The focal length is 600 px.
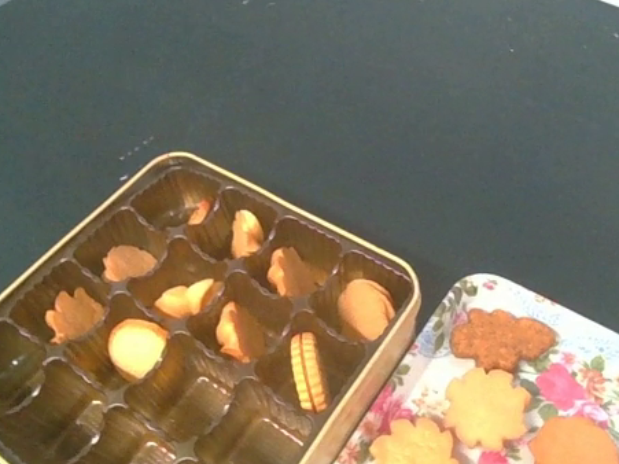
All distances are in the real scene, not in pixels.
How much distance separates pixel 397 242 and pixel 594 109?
7.76 inches

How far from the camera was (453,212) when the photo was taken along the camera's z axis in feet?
1.269

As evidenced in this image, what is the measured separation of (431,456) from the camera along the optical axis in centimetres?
28.0

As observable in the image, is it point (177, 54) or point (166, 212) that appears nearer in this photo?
point (166, 212)

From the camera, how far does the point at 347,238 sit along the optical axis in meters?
0.315

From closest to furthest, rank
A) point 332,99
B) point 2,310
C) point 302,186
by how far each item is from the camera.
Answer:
point 2,310 → point 302,186 → point 332,99

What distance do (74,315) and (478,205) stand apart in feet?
0.830

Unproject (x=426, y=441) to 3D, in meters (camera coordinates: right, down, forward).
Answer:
(0.057, 0.102, 0.284)

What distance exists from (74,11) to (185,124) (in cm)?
20.9

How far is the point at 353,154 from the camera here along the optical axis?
42.8 cm

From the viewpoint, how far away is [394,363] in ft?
1.011

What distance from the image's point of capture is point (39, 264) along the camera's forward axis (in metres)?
0.323

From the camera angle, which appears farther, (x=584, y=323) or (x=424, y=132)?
(x=424, y=132)

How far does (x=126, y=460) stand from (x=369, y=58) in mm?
351

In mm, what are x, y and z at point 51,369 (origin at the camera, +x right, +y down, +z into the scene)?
(-122, 65, 291)

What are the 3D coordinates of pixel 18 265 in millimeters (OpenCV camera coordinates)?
(-185, 22, 395)

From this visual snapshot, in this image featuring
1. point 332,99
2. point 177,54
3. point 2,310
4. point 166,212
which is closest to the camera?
point 2,310

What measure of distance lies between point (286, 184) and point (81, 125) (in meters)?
0.176

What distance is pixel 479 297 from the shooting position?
0.335 m

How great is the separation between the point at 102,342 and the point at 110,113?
23.1cm

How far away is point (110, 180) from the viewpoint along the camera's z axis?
1.423 ft

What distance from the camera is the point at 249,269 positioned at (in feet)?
1.055
